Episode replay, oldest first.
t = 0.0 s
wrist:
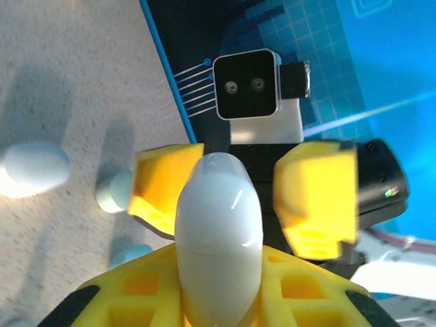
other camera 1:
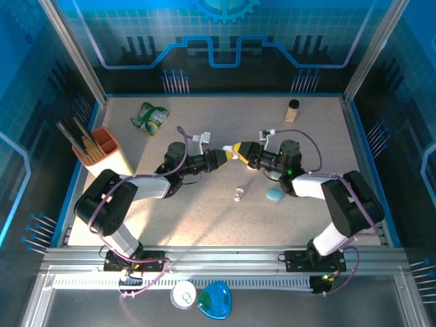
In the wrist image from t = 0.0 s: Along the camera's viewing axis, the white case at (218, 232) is 53mm out.
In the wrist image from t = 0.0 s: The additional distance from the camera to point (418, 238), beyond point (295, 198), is 552mm.
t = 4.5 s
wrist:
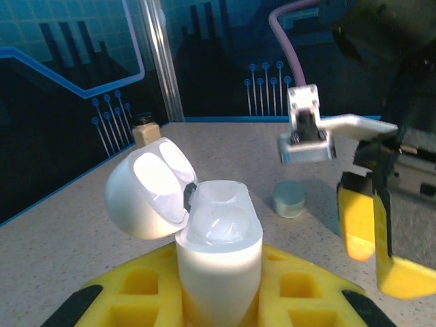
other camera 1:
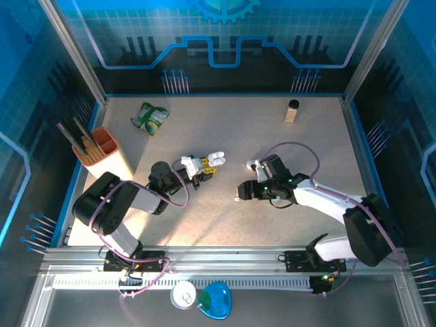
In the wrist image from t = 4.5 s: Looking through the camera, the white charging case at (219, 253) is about 55mm away.
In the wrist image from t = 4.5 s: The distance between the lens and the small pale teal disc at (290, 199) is 336mm.
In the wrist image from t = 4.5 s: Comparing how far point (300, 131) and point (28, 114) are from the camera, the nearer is point (300, 131).
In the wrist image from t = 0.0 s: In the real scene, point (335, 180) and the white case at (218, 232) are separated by 56mm, point to point.
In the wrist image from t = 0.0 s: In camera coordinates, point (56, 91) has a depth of 286mm.
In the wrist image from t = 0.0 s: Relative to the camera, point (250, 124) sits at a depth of 191mm.
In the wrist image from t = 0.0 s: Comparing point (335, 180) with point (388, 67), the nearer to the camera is point (335, 180).
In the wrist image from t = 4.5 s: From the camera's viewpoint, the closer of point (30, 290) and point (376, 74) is point (30, 290).
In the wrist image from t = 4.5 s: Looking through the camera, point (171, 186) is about 70mm away.
